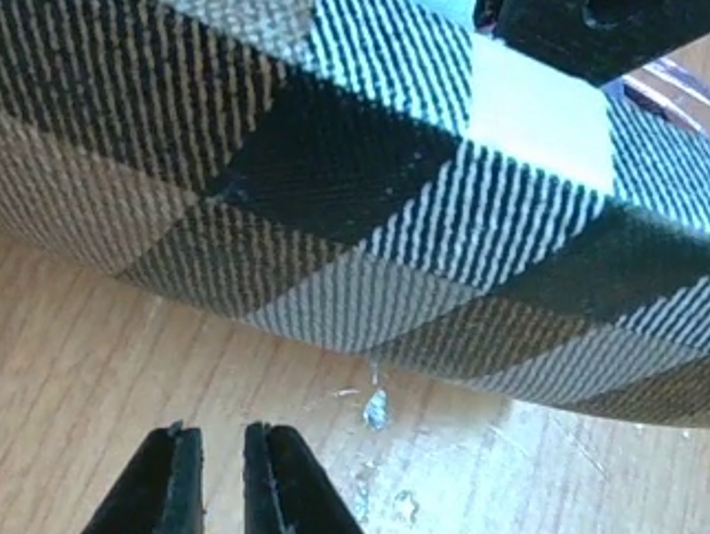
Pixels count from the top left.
Prompt: Could you estimate how far point (329,429) is from the camera?
Response: 6.0 inches.

Prompt: Judging by depth only, is point (448,411) nearer to the viewer than point (98,290)? (yes/no)
Response: No.

Prompt: Report the depth value at point (706,473).
Response: 7.9 inches.

Prompt: Range to point (488,14)?
Response: 5.4 inches.

